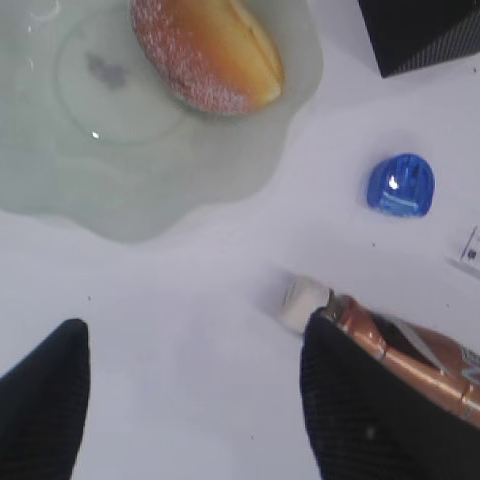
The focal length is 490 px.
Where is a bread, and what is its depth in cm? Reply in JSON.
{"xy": [209, 49], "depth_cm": 25.1}
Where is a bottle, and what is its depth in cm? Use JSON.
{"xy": [451, 375], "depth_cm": 26.5}
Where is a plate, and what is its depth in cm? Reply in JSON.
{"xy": [64, 125], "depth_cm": 30.8}
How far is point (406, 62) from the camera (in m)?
0.303
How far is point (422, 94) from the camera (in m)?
0.330
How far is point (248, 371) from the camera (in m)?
0.312
